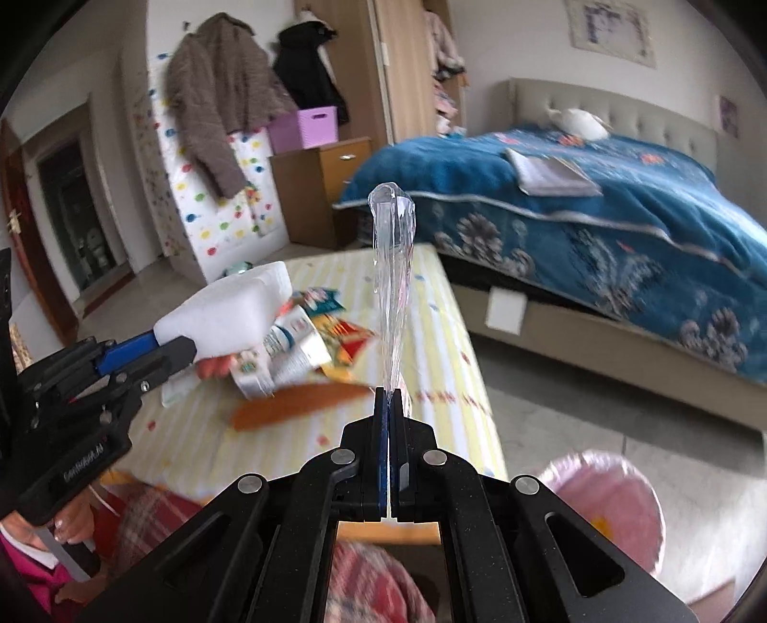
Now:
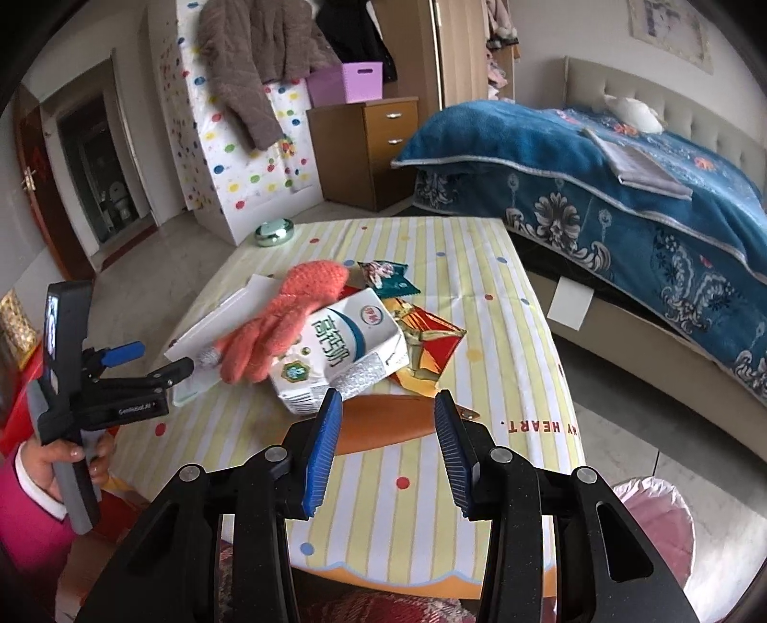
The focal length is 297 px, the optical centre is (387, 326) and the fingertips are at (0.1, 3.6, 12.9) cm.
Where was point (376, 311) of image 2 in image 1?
[302, 322]
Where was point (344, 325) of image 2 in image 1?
[281, 334]
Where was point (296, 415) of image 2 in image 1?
[249, 399]
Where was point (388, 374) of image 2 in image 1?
[315, 367]
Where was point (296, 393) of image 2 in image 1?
[248, 381]
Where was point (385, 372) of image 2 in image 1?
[310, 364]
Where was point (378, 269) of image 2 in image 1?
[312, 294]
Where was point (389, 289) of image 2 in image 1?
[322, 310]
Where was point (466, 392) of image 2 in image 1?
[373, 377]
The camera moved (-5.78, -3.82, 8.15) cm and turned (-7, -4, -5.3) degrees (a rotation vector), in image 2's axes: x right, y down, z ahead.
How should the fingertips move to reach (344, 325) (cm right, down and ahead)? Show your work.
In image 1: (281, 334)
Lens distortion: too large to triangulate
Estimated depth ~ 23.1 cm
Right of the camera = (x - centre x) * depth / focal length = (344 - 387) * 23.1 / 297 = -3.3 cm
Down from the camera = (y - centre y) * depth / focal length = (325 - 326) * 23.1 / 297 = -0.1 cm
Offset = (right, down, depth) - fingertips = (-3.3, -0.1, 23.1) - (0.1, 3.6, 12.9) = (-3.4, -3.7, 10.2) cm
Would the fingertips close on that exact spot? no
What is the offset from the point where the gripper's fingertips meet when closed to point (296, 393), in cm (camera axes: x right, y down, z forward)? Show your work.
In image 1: (248, 381)
Lens distortion: small
With the camera's turn undone = (248, 381) rotated by (7, 4, 5.3) degrees = (271, 332)
Disparity in y = 332 - 393 = -61 px
Pixels from centre = 332 - 326 = 6 px
Depth = (focal length * move down - pixels from centre * move ahead) / disparity = (297 * (-3.82) - 6 * 8.15) / (-61) = (-1134.54 - 48.9) / (-61) = -1183.44 / (-61) = 19.4 cm
Right of the camera ~ -6.2 cm
Down from the camera ~ 4.6 cm
Offset = (right, down, depth) - fingertips = (-6.2, 4.6, 19.4) - (0.1, 3.6, 12.9) = (-6.3, 1.0, 6.5) cm
Would the fingertips close on that exact spot? no
